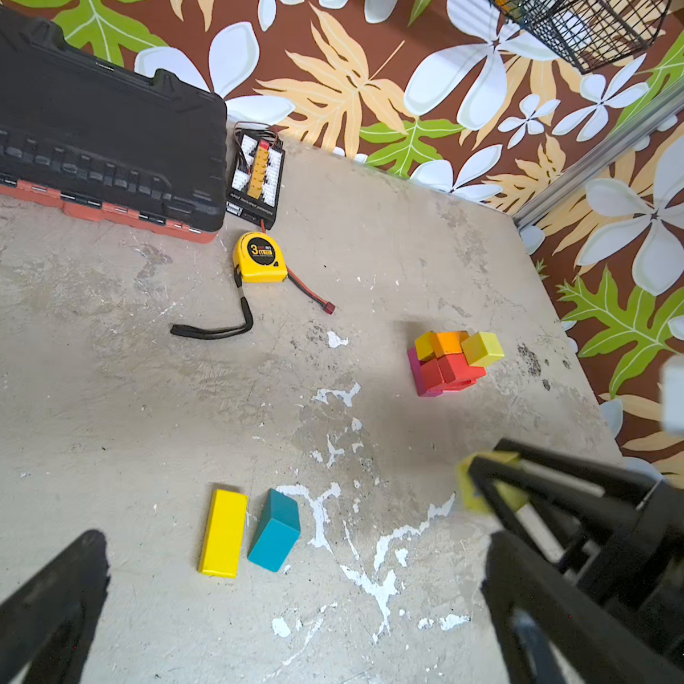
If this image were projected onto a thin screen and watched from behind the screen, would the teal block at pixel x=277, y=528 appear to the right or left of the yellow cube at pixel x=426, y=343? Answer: right
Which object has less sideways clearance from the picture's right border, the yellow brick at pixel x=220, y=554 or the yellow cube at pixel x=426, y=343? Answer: the yellow cube
